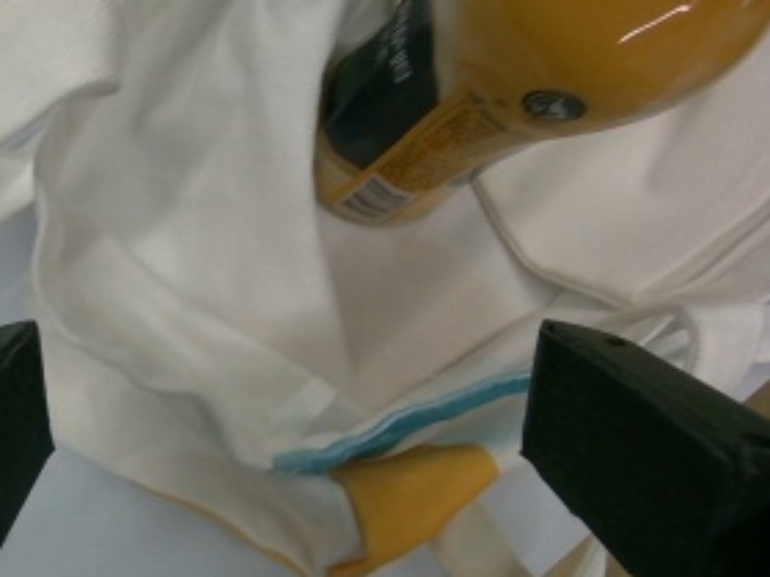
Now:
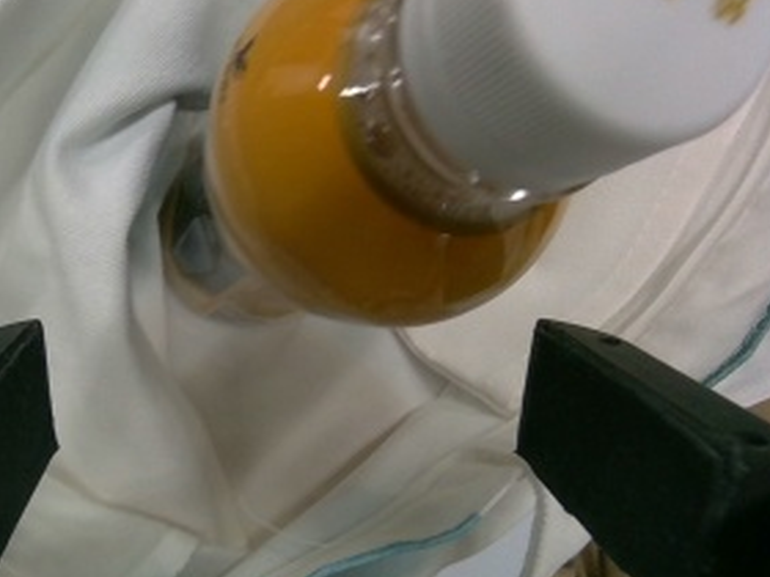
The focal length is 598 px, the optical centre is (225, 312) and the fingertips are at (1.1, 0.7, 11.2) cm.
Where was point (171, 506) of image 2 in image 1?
[316, 357]
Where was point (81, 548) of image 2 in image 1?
[234, 377]
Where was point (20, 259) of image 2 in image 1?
[206, 100]
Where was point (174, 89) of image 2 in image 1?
out of view
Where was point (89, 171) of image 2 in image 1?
[290, 13]
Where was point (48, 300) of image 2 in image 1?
[229, 139]
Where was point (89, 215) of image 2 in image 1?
[291, 48]
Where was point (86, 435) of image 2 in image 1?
[251, 271]
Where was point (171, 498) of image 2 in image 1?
[316, 349]
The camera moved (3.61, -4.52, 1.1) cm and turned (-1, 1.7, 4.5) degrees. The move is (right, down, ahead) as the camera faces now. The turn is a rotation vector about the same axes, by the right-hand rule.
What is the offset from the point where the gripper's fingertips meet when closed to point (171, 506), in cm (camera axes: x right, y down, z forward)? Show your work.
In image 1: (316, 357)
Lens distortion: small
Corrected for the turn = (316, 357) rotated by (1, -1.7, -4.5) degrees = (301, 340)
Parallax in y = 340 - 506 = -166 px
Pixels from centre = 340 - 312 = 28 px
Depth = (focal length × move down - pixels from centre × move ahead) / parallax = (598 × (-4.52) - 28 × 1.1) / (-166) = (-2702.96 - 30.8) / (-166) = -2733.76 / (-166) = 16.5 cm
Right of the camera = (x - centre x) × depth / focal length = (171 - 225) × 16.5 / 598 = -1.5 cm
Down from the camera = (y - centre y) × depth / focal length = (506 - 312) × 16.5 / 598 = 5.4 cm
Offset = (right, down, depth) - fingertips = (-1.5, 5.4, 16.5) - (1.1, 0.7, 11.2) = (-2.6, 4.7, 5.3) cm
Between the fingers? no
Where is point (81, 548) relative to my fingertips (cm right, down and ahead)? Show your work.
In image 1: (234, 377)
Lens distortion: small
Corrected for the turn = (234, 377) rotated by (1, -1.7, -4.5) degrees = (221, 366)
Parallax in y = 366 - 548 = -182 px
Pixels from centre = 366 - 312 = 54 px
Depth = (focal length × move down - pixels from centre × move ahead) / parallax = (598 × (-4.52) - 54 × 1.1) / (-182) = (-2702.96 - 59.4) / (-182) = -2762.36 / (-182) = 15.2 cm
Right of the camera = (x - centre x) × depth / focal length = (81 - 225) × 15.2 / 598 = -3.7 cm
Down from the camera = (y - centre y) × depth / focal length = (548 - 312) × 15.2 / 598 = 6.0 cm
Offset = (right, down, depth) - fingertips = (-3.7, 6.0, 15.2) - (1.1, 0.7, 11.2) = (-4.8, 5.3, 4.0) cm
Between the fingers? no
